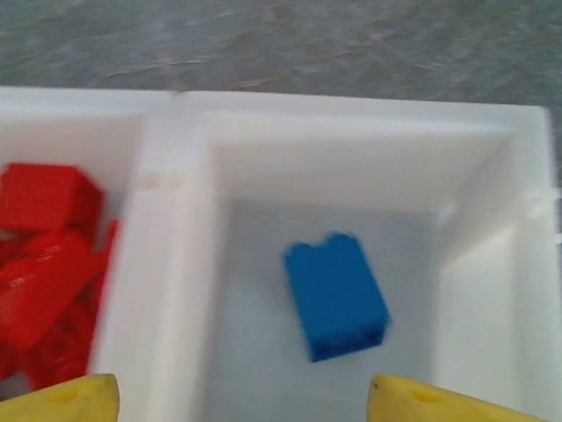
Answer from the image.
[request] Gripper aimed at the containers at 159,291, within 1.4 cm? True or false?
[reply] false
[request] I need to know which of the red legos at 24,281 and the single blue lego at 332,295 is closer to the gripper fingertips.
[reply] the single blue lego
[request] What's the z-distance of the containers at 159,291 from the camera (cm)? Roughly is fine.
[reply] about 13 cm
